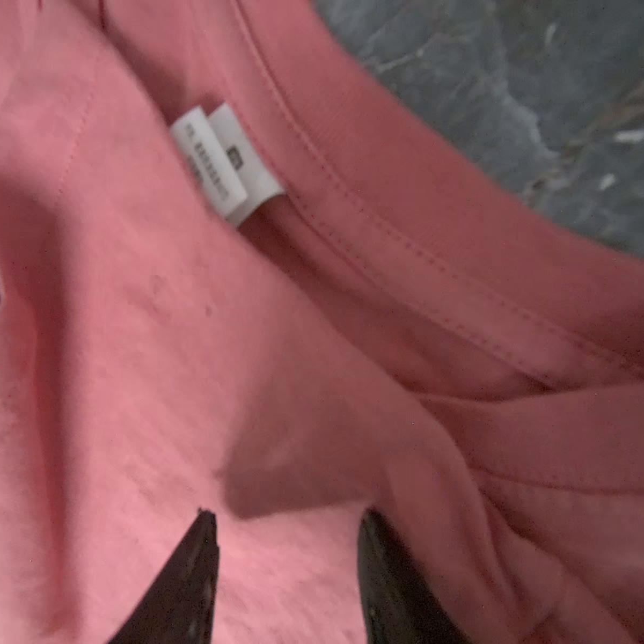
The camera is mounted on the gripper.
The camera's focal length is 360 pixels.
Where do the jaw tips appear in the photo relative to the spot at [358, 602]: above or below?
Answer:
The jaw tips appear above the spot at [358, 602] in the photo.
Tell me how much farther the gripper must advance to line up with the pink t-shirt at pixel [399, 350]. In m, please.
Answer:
The forward distance from the fingertips along the gripper's axis to the pink t-shirt is 0.009 m.
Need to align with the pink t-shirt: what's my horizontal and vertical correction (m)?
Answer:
Getting the TCP in line with the pink t-shirt takes 0.026 m to the right and 0.045 m up.
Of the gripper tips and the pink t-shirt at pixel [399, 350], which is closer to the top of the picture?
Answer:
The pink t-shirt at pixel [399, 350] is nearer the top of the picture than the gripper tips.
